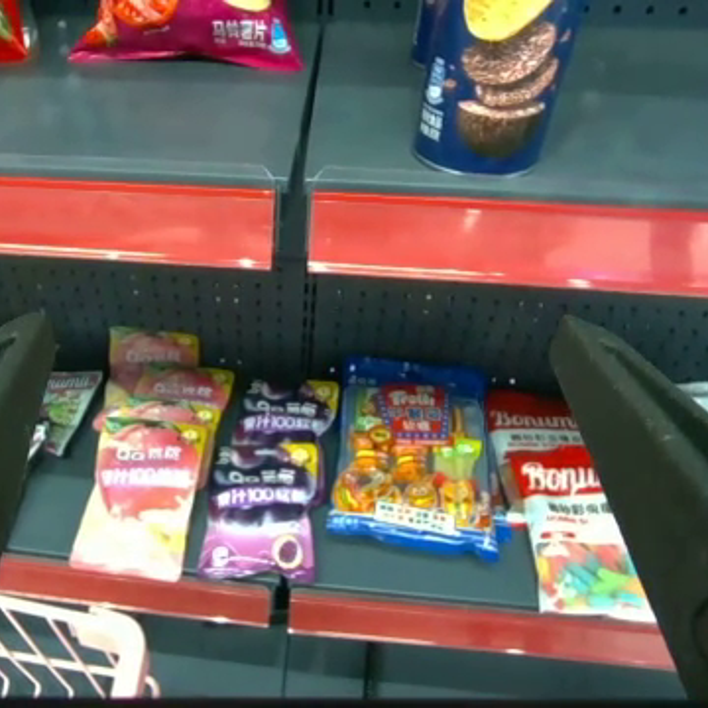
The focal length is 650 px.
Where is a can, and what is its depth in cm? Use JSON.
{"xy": [502, 40], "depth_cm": 28.5}
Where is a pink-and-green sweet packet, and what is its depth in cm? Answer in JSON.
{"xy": [231, 30], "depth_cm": 44.0}
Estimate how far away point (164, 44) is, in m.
0.455
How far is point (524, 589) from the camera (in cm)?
59.2
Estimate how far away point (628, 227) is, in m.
0.307
